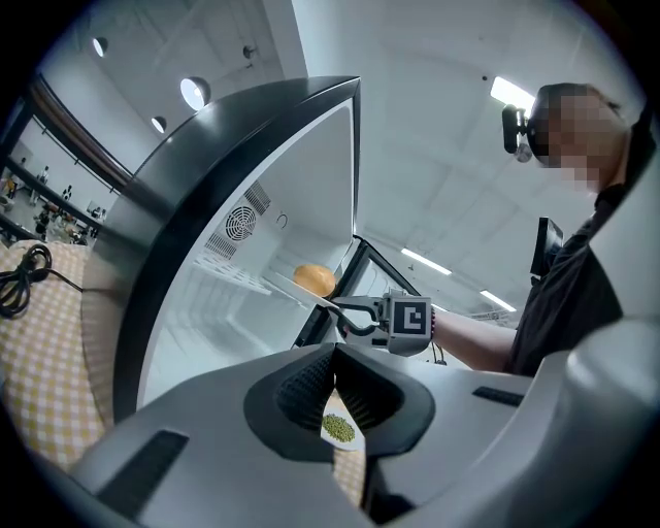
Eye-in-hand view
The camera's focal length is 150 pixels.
depth to the surface at [347, 243] (cm):
47.7
depth to the surface at [399, 165] (cm):
246.2
closer one (the surface at [355, 156], the surface at [411, 385]):
surface at [411, 385]
the surface at [364, 216] ↔ the surface at [355, 156] distance (cm):
406.3
